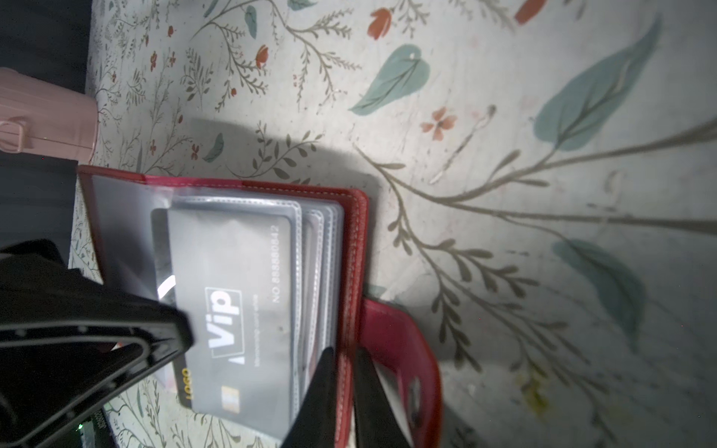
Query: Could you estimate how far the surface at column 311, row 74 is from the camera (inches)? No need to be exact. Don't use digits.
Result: five inches
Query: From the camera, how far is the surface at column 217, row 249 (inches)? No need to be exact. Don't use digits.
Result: four inches
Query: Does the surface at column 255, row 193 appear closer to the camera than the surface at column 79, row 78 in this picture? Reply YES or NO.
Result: YES
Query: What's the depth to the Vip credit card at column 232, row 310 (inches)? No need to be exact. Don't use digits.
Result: four inches
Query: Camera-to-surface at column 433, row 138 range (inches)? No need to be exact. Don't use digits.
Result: four inches
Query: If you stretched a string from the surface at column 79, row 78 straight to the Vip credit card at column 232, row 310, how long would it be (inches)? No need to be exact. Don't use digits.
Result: twenty-three inches
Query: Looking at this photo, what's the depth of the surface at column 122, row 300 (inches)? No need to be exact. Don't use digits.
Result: four inches
